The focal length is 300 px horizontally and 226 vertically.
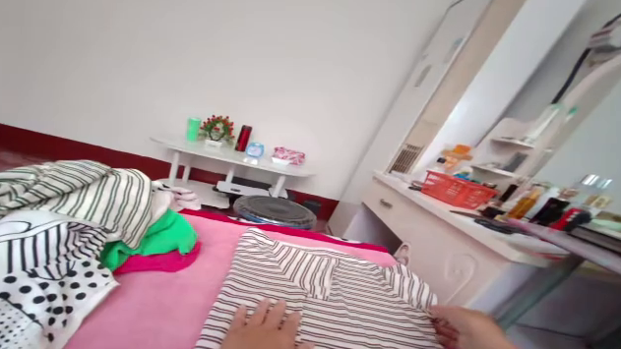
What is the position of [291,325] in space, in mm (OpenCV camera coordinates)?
(-22, 242, 325)

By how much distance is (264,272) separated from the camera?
17.87 inches

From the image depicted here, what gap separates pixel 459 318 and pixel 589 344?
0.70m

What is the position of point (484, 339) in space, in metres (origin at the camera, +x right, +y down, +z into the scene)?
(0.188, 0.237, 0.306)

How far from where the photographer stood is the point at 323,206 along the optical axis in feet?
7.77

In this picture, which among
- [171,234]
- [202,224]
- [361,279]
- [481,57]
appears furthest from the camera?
[481,57]

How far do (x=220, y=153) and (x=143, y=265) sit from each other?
5.378 ft

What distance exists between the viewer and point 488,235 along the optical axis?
0.69 m

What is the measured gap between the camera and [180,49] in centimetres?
198.6

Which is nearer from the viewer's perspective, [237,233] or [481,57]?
[237,233]

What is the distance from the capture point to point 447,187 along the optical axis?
1.14 metres

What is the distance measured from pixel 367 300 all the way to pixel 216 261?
10.35 inches

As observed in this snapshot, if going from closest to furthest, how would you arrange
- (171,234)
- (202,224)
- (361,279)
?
(171,234), (361,279), (202,224)

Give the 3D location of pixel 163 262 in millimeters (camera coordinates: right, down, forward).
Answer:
(-222, 175, 411)

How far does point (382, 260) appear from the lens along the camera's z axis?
648mm

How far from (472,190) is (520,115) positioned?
2.331ft

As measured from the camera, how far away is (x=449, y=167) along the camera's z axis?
1.46 meters

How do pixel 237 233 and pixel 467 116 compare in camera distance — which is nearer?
pixel 237 233

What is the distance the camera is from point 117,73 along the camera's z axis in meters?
1.95

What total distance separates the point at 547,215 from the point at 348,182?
126.9cm

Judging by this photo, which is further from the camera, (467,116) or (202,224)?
(467,116)

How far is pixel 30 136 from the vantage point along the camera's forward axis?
2.42m

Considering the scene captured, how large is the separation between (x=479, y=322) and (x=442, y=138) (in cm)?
136.6
